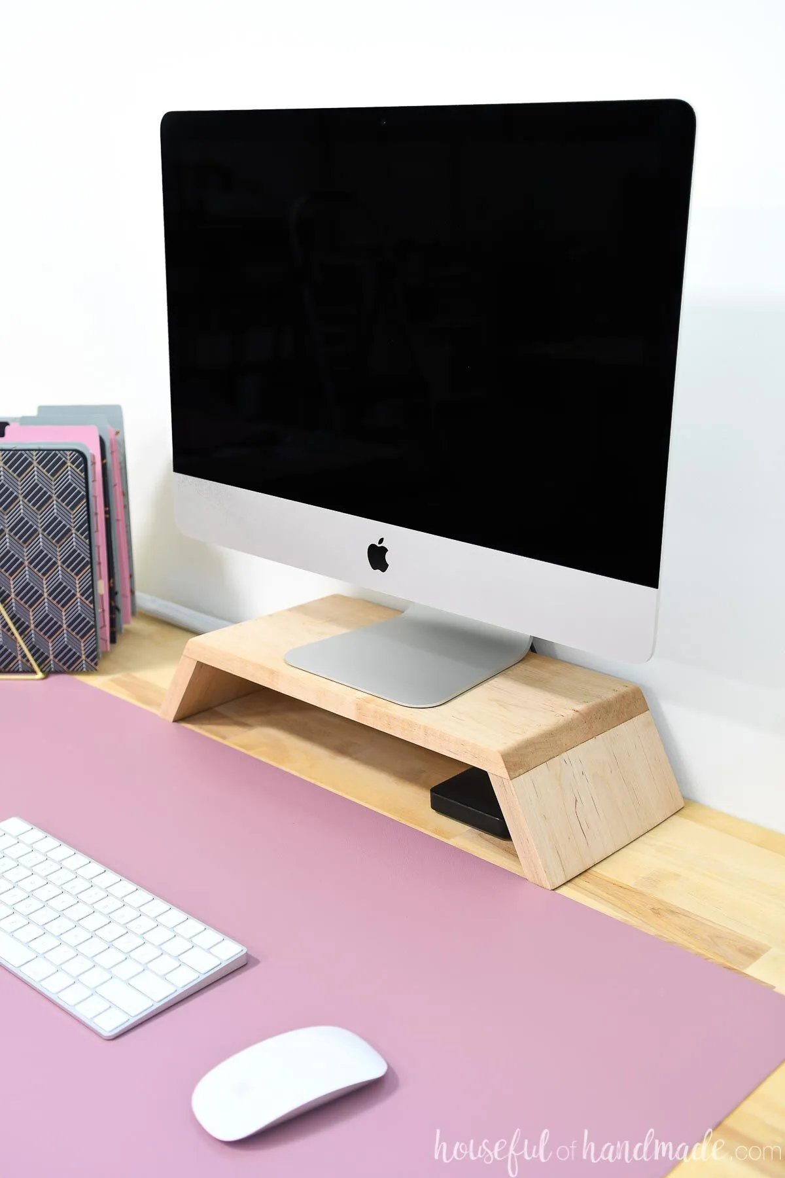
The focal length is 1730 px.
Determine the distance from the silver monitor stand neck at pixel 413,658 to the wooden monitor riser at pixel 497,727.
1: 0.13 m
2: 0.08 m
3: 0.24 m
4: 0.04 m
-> 1
